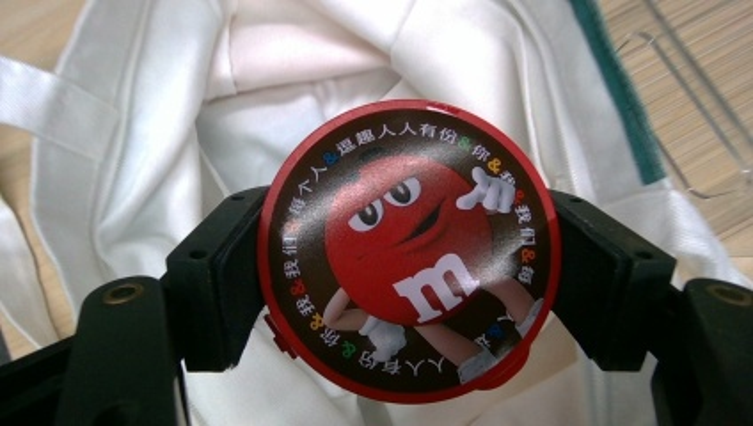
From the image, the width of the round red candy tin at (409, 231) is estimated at six centimetres.
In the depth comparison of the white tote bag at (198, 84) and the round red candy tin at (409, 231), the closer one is the round red candy tin.
